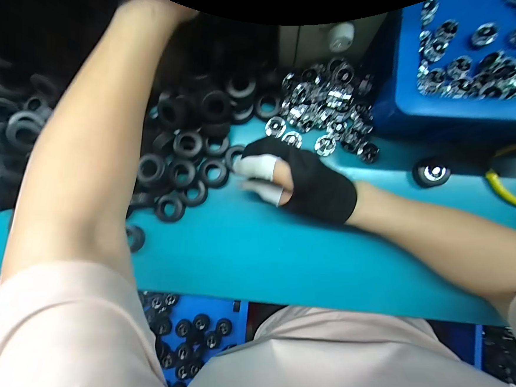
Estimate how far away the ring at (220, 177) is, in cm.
31.0
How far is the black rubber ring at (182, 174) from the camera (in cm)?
29.7
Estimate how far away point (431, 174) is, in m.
0.279
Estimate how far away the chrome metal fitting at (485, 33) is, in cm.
28.5
